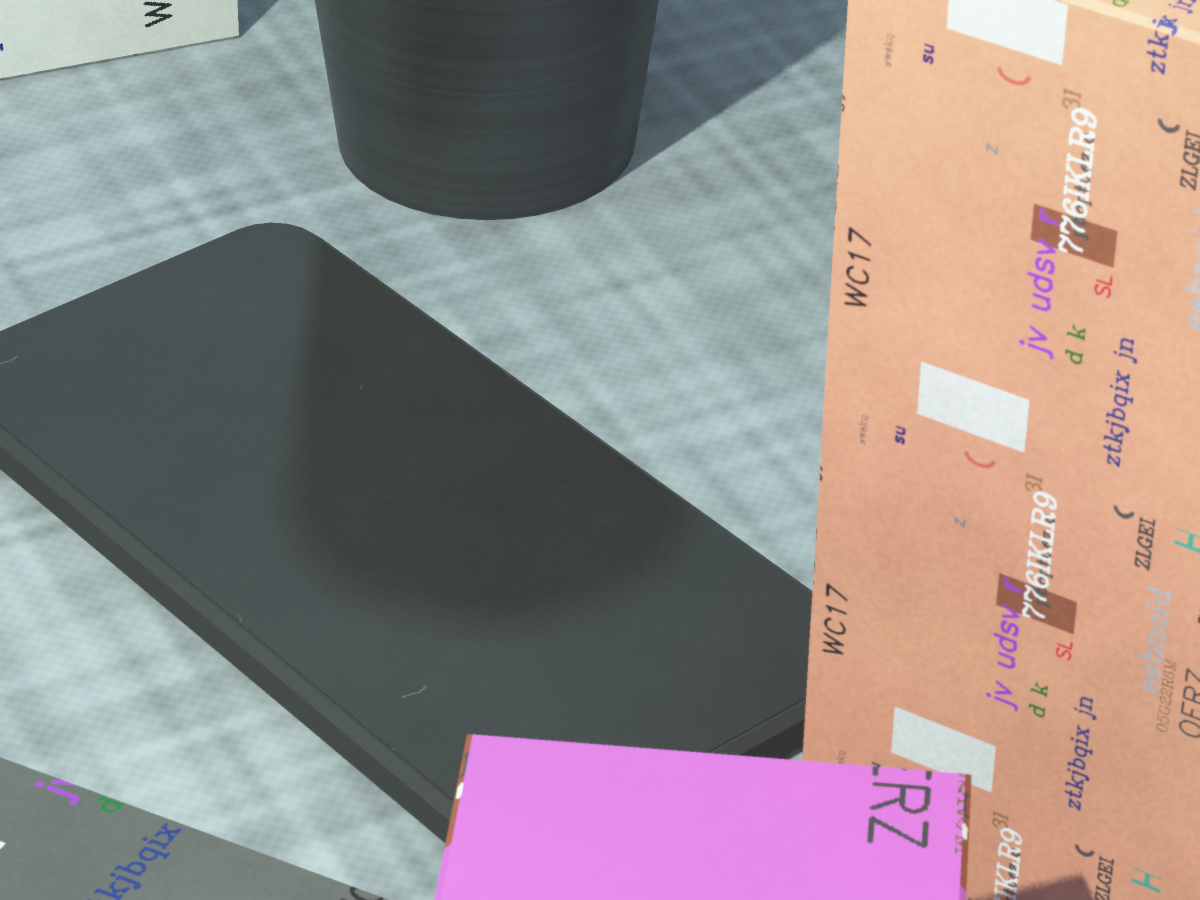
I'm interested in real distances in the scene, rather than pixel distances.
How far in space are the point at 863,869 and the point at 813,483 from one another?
19.7 cm

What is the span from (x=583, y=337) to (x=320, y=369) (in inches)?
1.92

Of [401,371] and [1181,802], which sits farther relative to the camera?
[401,371]

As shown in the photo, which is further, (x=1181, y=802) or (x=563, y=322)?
(x=563, y=322)

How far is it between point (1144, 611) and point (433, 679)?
0.503ft

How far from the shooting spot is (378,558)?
2.068 ft

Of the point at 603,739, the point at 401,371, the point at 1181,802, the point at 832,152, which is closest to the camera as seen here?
the point at 1181,802

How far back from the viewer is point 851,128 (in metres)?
0.469

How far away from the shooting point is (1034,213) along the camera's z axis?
0.461 metres

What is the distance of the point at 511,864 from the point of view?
46.9 cm

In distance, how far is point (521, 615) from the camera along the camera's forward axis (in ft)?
2.034

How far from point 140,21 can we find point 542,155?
0.300 feet

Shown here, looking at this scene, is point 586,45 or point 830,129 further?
point 830,129

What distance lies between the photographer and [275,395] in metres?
0.664

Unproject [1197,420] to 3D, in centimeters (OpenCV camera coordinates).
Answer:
(6.7, -0.3, 46.4)

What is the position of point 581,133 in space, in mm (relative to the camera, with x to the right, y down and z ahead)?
(-3, -55, 715)

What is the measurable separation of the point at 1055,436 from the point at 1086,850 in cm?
6.0

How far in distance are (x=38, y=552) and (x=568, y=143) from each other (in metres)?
0.128

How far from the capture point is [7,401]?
26.04 inches

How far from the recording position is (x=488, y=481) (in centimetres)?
64.6

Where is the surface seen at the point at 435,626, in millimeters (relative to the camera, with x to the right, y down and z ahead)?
(-25, 26, 617)

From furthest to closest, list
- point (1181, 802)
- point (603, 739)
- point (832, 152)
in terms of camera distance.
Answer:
1. point (832, 152)
2. point (603, 739)
3. point (1181, 802)

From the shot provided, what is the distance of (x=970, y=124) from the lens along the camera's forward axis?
46.0 cm
